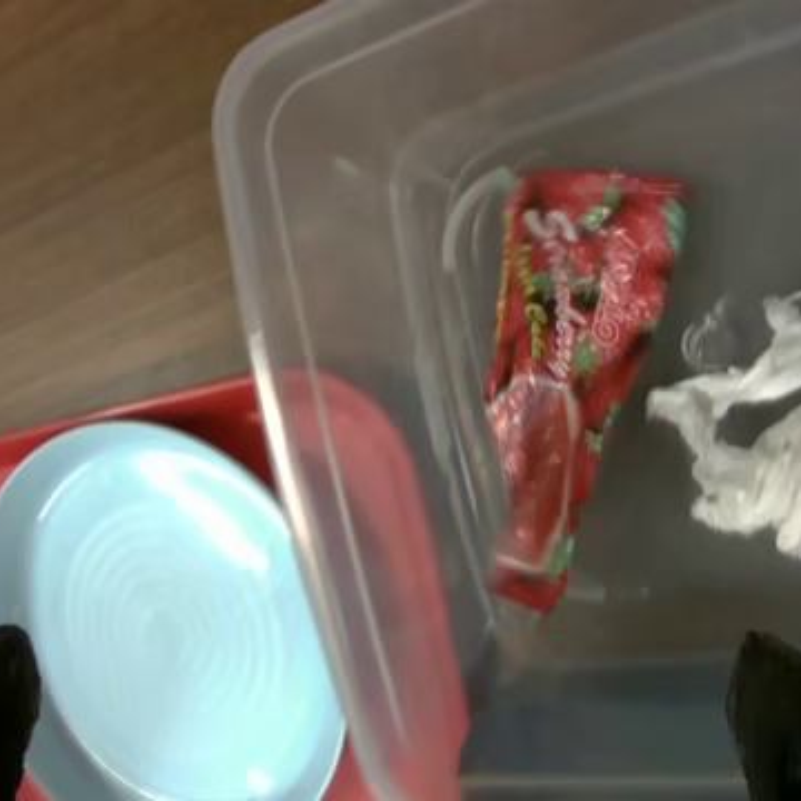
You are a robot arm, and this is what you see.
> How far am I from the plate at pixel (134, 559), measured at the fingertips? Give it in cm. A rough figure will do.
24 centimeters
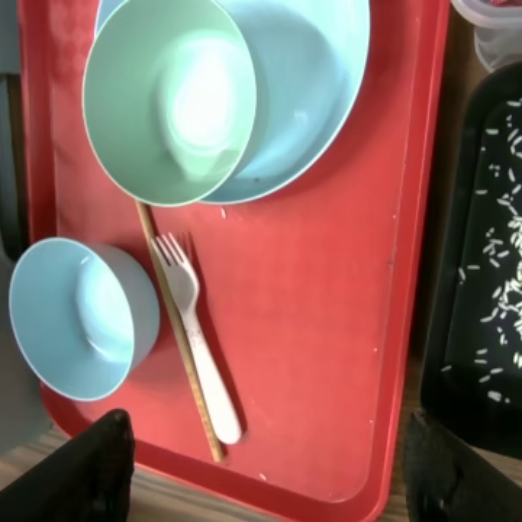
> How far am I from the thin wooden chopstick at pixel (215, 450), measured at the fingertips? Give it in cm. A rough figure will do.
28 centimeters
